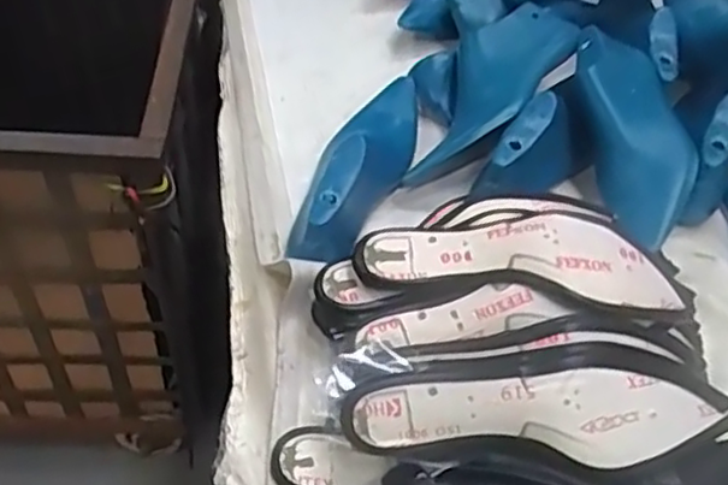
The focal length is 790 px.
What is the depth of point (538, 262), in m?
0.532
